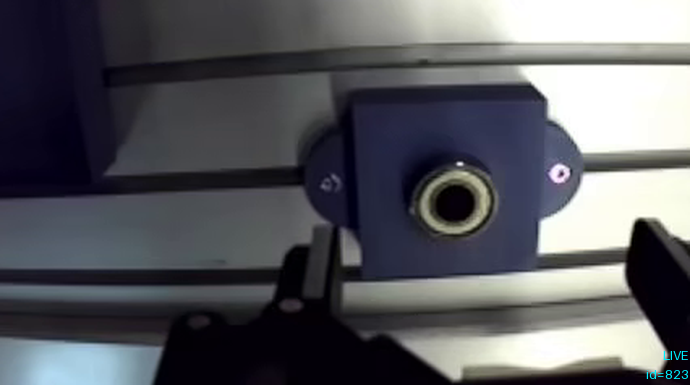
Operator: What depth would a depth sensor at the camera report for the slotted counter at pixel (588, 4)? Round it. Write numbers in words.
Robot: Twenty-three centimetres
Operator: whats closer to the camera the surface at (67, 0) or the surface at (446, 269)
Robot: The surface at (67, 0)
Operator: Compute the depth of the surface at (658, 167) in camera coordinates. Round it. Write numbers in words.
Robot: Twenty-six centimetres
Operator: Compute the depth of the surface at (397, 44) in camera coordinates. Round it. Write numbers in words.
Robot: Twenty-four centimetres
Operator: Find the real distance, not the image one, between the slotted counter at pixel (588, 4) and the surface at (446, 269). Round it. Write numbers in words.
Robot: Thirteen centimetres
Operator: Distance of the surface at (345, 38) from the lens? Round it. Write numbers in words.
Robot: Twenty-four centimetres
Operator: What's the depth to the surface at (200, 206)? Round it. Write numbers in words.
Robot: Twenty-eight centimetres
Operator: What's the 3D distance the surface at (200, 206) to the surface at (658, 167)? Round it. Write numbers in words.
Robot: Twenty-one centimetres
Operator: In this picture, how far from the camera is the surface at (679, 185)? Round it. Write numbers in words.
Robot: Twenty-six centimetres
